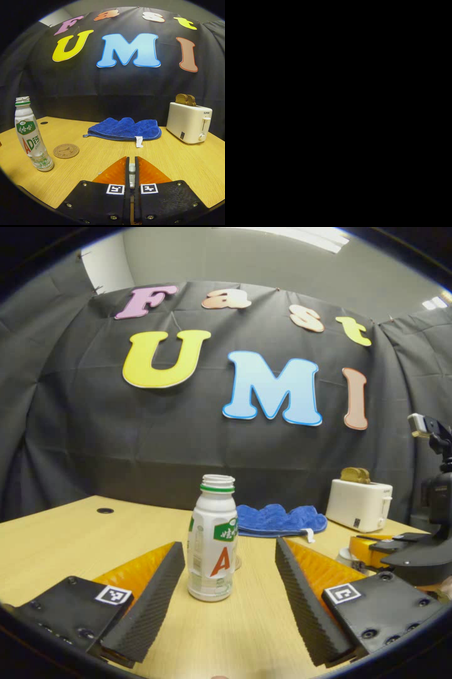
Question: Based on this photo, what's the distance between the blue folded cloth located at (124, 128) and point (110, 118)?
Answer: around 0.162m

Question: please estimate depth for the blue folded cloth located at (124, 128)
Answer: around 0.386m

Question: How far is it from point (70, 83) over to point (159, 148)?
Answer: around 0.614m

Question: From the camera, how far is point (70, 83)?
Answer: around 0.577m

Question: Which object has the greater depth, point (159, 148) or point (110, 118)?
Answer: point (110, 118)

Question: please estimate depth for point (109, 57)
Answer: around 0.515m

